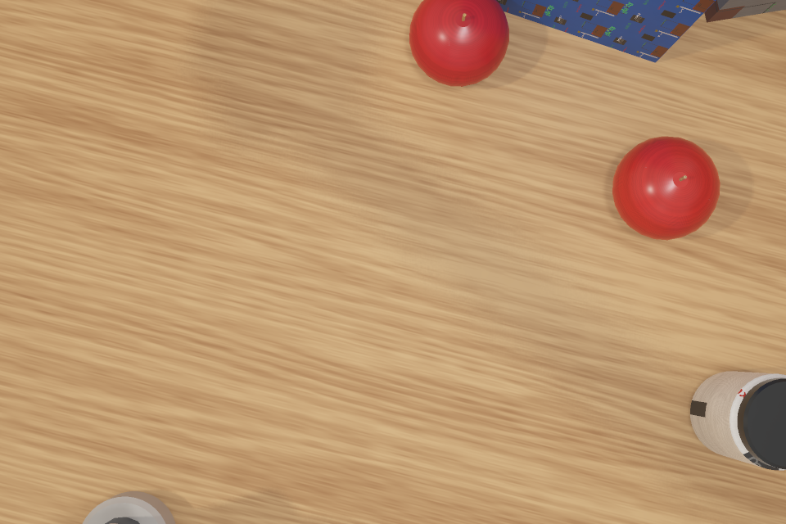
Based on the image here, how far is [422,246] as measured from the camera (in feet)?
2.497

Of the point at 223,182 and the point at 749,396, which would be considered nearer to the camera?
the point at 749,396

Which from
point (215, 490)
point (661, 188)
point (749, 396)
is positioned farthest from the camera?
point (215, 490)

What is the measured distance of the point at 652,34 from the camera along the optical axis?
2.384ft

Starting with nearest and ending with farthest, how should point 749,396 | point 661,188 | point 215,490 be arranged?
point 749,396, point 661,188, point 215,490

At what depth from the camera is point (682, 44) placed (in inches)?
30.74

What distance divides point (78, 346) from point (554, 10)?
46.5 cm

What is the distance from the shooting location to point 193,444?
0.743m

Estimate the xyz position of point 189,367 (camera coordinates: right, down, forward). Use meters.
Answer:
(-0.163, 0.084, 0.749)

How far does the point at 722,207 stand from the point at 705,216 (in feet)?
0.226

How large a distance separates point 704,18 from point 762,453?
0.364 metres

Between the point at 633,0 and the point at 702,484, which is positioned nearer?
the point at 633,0

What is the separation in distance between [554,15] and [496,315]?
0.246m

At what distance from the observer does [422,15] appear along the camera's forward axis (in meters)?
0.717

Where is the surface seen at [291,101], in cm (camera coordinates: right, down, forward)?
(-8.4, -13.2, 77.0)

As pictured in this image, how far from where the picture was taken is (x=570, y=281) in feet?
2.495

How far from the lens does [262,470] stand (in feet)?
2.434

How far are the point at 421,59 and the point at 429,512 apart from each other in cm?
35.6

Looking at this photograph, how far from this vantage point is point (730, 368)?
29.76 inches

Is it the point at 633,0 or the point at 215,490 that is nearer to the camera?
the point at 633,0

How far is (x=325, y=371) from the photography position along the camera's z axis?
75.0cm

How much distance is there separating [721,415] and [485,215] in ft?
0.778

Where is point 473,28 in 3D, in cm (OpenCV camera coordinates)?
(6.1, -17.6, 70.5)
